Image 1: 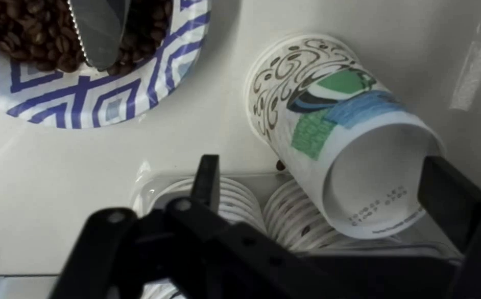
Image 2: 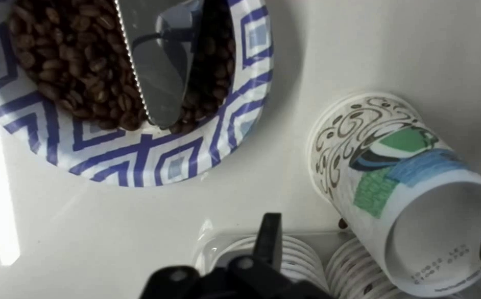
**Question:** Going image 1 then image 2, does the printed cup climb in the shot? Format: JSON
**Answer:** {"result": "no"}

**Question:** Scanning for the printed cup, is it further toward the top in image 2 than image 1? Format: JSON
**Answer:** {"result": "no"}

